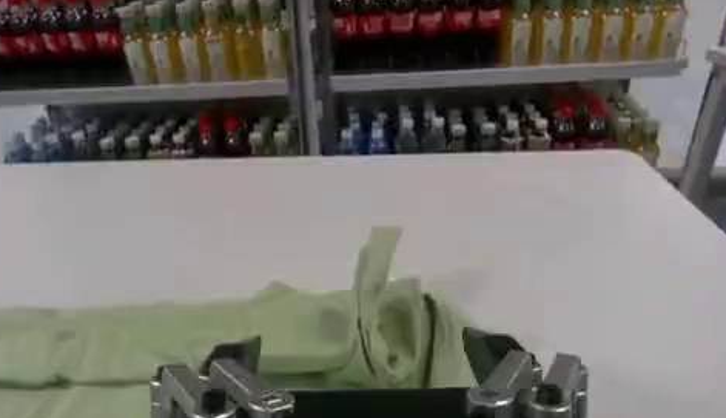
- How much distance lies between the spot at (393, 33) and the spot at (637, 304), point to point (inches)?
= 41.9
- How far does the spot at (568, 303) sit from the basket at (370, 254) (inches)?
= No basket in this image
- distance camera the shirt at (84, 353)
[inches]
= 13.6
